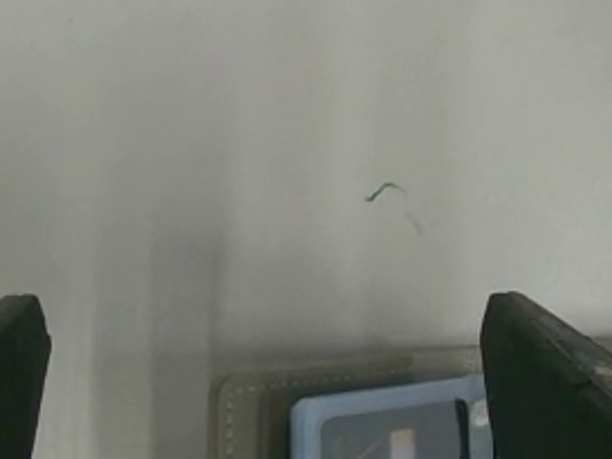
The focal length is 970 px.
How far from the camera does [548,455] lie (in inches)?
4.56

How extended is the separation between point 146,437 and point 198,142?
0.066 m

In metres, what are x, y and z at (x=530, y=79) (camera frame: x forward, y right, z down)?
(0.255, 0.059, -0.040)

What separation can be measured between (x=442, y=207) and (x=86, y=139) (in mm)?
89

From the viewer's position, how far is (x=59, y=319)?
0.661ft

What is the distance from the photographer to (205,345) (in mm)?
214

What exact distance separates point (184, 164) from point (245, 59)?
2.9 cm

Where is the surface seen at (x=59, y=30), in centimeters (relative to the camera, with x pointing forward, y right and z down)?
(20.6, -5.3, -4.3)

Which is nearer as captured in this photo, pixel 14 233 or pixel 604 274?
pixel 14 233

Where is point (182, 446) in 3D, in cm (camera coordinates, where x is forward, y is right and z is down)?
(21.0, -2.7, 4.7)

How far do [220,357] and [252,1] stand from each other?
0.083 metres

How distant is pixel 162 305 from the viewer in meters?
0.211

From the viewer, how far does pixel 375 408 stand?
0.669 ft

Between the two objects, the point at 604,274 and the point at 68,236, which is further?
the point at 604,274

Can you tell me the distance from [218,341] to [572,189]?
0.106 metres

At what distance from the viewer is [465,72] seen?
24.7 centimetres

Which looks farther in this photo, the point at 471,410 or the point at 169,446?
the point at 471,410

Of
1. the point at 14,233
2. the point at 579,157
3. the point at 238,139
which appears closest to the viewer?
the point at 14,233

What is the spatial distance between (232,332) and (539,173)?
0.094m

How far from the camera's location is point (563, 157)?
0.847 ft

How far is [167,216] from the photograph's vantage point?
0.698ft

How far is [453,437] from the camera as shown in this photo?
224 mm

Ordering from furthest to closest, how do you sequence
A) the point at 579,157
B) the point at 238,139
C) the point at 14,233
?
1. the point at 579,157
2. the point at 238,139
3. the point at 14,233
